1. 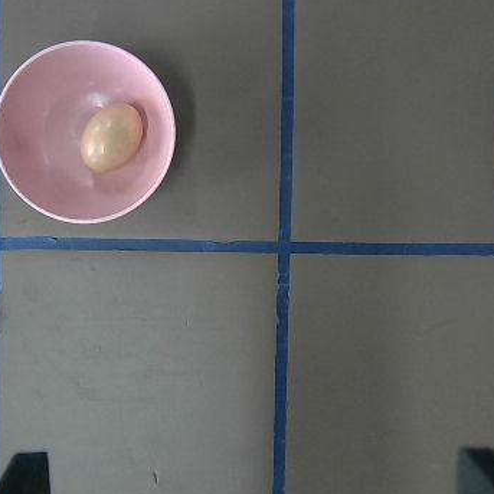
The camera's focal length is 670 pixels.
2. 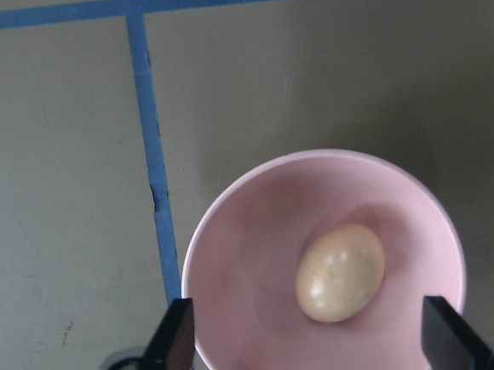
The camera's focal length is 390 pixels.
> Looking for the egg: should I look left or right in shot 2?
right
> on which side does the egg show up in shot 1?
left
